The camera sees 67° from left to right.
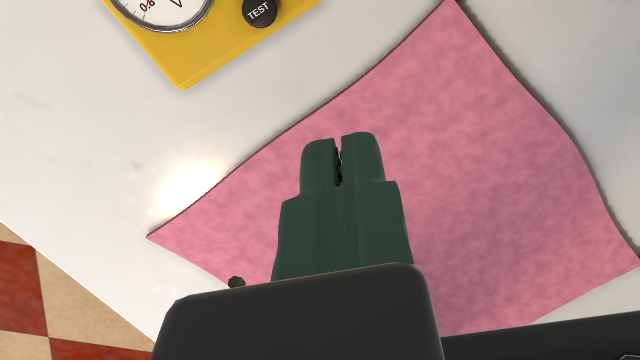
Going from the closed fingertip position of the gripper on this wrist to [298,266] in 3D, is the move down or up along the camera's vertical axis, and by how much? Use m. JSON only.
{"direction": "down", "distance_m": 0.021}

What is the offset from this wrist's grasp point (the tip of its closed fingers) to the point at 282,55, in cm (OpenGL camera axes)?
(-3.0, 7.0, -12.7)

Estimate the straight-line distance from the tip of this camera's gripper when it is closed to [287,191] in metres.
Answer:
0.178

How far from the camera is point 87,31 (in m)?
0.279

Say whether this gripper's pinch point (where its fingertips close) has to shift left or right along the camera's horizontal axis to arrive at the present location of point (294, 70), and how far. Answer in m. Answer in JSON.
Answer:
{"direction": "left", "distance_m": 0.024}

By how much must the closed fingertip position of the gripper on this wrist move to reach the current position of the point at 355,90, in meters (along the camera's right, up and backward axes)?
(0.013, 0.051, -0.133)

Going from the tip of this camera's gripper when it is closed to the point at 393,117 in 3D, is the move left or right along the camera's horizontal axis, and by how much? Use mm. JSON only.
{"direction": "right", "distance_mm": 37}

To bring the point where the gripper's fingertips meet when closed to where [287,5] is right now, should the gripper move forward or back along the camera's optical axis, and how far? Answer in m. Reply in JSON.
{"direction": "forward", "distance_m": 0.087}

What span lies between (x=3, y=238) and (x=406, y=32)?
162.1 cm

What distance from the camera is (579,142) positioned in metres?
0.314

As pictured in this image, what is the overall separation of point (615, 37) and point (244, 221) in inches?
10.14

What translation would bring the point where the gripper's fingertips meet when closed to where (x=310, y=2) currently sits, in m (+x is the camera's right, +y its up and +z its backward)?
(-0.013, 0.087, -0.087)

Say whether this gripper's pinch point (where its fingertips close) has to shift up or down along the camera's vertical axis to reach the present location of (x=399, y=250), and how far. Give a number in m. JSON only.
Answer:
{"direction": "down", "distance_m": 0.017}

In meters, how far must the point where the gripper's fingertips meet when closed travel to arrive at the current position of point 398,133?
0.157

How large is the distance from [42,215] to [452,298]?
0.318 metres

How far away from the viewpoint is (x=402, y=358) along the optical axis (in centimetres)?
4.5

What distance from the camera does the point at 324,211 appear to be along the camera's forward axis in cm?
12.0

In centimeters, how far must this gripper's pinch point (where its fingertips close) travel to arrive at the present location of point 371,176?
3.1

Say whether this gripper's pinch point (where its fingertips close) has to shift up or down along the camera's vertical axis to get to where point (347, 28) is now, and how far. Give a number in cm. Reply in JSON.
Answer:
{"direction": "up", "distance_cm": 8.3}

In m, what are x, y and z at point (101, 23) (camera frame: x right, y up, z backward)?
(-0.124, 0.089, -0.276)
